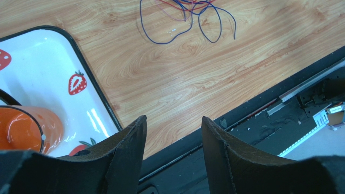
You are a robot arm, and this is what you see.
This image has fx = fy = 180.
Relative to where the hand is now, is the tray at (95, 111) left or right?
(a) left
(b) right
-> a
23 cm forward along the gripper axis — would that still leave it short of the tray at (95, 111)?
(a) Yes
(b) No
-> b
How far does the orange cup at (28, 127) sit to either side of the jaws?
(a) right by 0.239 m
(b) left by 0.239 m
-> b
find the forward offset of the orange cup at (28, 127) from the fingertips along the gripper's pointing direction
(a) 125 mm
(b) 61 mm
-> b
